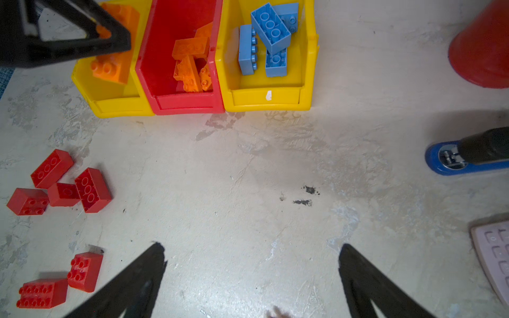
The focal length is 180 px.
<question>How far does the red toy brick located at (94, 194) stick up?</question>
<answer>23 mm</answer>
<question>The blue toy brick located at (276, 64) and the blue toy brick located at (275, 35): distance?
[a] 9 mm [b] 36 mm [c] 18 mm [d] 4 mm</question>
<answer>b</answer>
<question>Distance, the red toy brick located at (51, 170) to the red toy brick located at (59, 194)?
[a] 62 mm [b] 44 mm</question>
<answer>a</answer>
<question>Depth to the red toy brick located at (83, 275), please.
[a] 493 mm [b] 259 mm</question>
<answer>b</answer>
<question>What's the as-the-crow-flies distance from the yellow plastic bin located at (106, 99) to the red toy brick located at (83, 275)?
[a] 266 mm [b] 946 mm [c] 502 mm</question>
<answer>a</answer>
